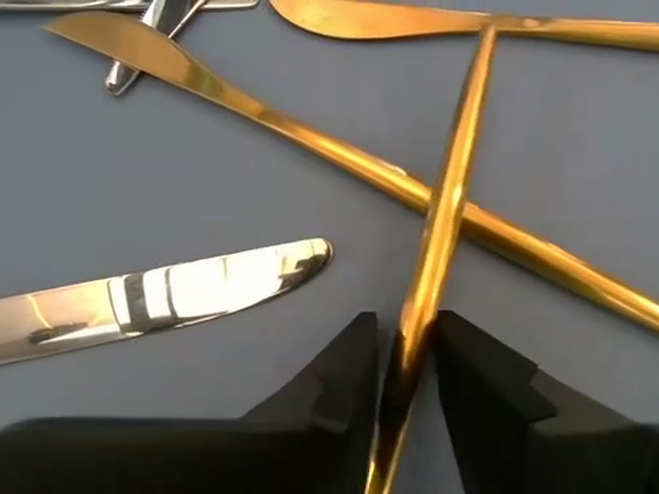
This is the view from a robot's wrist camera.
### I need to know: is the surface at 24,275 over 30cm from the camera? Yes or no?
No

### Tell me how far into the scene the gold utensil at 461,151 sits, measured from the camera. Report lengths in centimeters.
10.6cm

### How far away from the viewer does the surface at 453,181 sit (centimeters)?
10.3cm

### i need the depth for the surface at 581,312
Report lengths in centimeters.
10.5cm

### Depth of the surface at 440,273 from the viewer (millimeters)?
97mm

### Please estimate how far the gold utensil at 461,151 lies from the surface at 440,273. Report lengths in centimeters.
3.1cm

